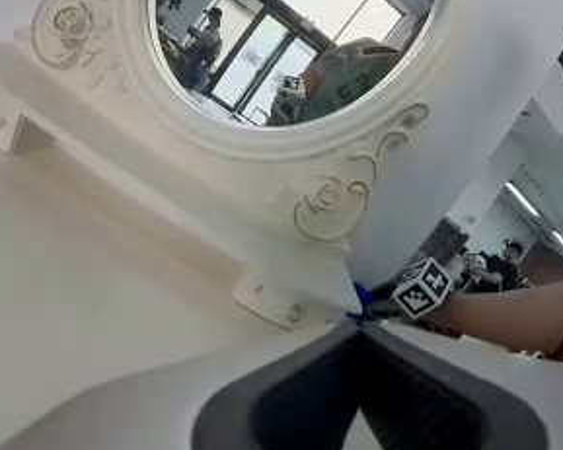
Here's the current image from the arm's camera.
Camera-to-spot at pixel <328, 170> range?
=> About 0.475m.
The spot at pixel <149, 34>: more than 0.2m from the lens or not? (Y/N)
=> Y.
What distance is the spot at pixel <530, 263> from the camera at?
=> About 3.572m.
